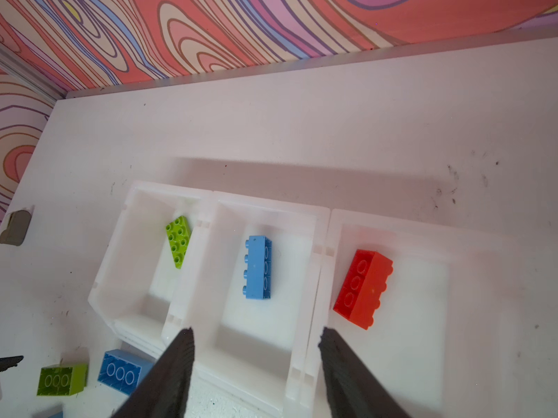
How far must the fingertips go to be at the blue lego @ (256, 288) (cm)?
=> 15.5 cm
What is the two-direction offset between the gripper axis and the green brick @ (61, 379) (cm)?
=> 26.0 cm left, 25.0 cm down
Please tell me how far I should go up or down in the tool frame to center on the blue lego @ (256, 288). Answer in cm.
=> 9.4 cm down
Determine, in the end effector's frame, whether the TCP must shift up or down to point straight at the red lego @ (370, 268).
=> down
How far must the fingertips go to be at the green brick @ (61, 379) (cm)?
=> 38.3 cm
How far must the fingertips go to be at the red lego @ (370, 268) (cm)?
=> 15.9 cm
